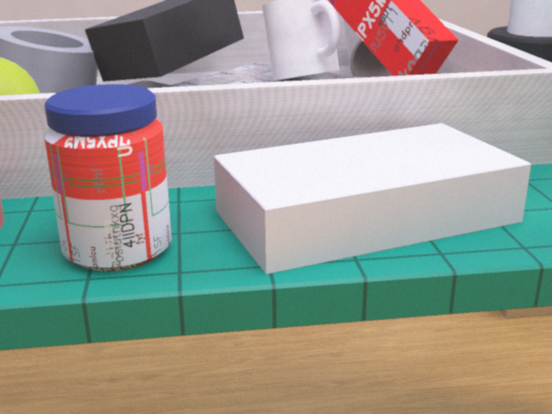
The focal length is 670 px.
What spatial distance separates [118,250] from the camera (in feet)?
1.26

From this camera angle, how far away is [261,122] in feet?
1.65

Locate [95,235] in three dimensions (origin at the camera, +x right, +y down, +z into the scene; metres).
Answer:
(-0.103, 0.016, 0.378)

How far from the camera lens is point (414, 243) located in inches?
16.65

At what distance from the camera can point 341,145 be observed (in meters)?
0.47

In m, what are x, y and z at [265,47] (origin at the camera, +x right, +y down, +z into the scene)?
(-0.014, -0.207, 0.867)

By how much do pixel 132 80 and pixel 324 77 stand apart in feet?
0.82

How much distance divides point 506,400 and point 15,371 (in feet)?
3.52

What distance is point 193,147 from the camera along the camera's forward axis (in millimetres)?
503

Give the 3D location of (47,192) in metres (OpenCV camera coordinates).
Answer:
(-0.172, -0.011, 0.500)

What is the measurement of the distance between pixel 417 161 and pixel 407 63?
164 mm

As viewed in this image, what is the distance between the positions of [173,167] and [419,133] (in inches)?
7.26

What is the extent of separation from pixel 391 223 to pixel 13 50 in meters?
0.46

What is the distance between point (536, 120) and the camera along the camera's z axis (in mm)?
537

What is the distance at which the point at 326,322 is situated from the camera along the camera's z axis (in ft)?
1.29

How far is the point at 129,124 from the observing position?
14.29 inches

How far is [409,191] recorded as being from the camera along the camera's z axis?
0.41m

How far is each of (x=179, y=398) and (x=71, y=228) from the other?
110.8 centimetres
